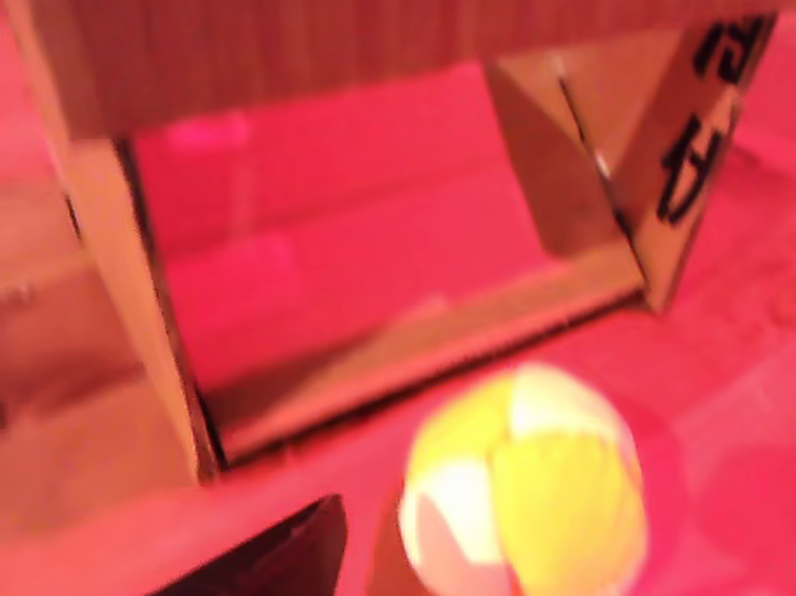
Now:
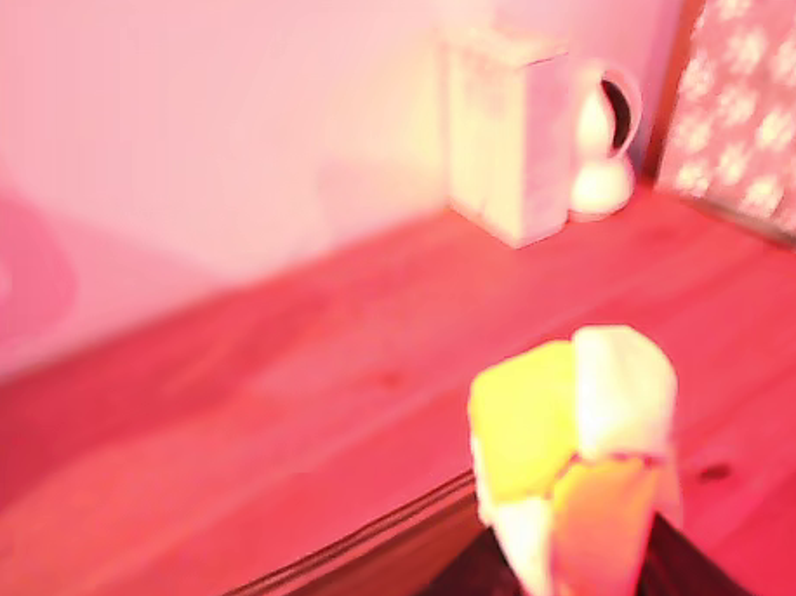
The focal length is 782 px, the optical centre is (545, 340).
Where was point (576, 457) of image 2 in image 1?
moved
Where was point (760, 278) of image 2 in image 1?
out of view
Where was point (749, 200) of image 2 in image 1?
out of view
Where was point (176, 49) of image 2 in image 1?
out of view
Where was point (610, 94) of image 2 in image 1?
out of view
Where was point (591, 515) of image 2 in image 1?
moved
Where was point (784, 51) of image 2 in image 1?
out of view
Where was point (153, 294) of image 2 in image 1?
out of view
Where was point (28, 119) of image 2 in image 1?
out of view
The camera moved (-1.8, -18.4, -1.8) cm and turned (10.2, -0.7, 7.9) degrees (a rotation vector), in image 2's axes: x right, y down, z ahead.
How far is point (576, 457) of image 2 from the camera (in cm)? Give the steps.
Match in image 1: it moved, so can't triangulate
Depth by eye ≈ 9.9 cm
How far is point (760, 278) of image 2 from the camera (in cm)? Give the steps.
Match in image 1: out of view, so can't triangulate
Depth by eye ≈ 60.5 cm
